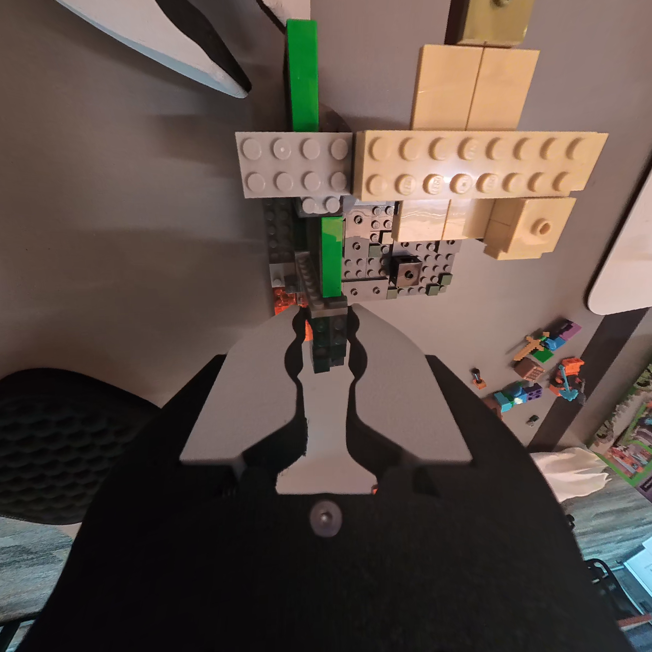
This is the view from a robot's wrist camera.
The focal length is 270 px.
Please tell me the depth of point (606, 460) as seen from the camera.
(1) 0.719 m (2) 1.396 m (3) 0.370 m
3
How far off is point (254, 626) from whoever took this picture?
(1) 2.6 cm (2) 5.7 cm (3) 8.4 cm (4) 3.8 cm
4
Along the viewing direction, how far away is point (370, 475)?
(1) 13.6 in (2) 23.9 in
1
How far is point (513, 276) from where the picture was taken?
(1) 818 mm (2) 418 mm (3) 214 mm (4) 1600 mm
3
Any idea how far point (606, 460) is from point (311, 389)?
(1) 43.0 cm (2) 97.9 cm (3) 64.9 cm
1
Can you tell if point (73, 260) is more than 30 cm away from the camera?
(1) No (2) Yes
1
